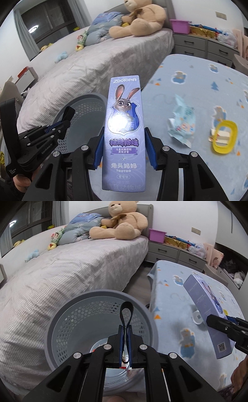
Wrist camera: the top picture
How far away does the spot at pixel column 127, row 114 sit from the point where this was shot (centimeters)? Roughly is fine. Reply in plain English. The spot at pixel column 127, row 114 sits 11 centimeters from the camera.
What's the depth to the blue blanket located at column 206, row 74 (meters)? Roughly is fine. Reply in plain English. The z-distance from the camera to the blue blanket located at column 206, row 74 is 0.29 meters.
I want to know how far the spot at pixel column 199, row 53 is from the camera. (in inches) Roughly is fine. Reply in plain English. The distance between the lens and the spot at pixel column 199, row 53 is 34 inches.
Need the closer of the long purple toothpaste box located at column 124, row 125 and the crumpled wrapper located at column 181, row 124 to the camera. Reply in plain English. Between the long purple toothpaste box located at column 124, row 125 and the crumpled wrapper located at column 181, row 124, the lens is nearest to the long purple toothpaste box.
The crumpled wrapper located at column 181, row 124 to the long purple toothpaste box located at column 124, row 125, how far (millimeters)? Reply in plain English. Measured point to point, the crumpled wrapper located at column 181, row 124 and the long purple toothpaste box located at column 124, row 125 are 127 millimeters apart.
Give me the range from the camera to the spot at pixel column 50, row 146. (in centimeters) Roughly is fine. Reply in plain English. From where the picture was taken, the spot at pixel column 50, row 146 is about 11 centimeters away.
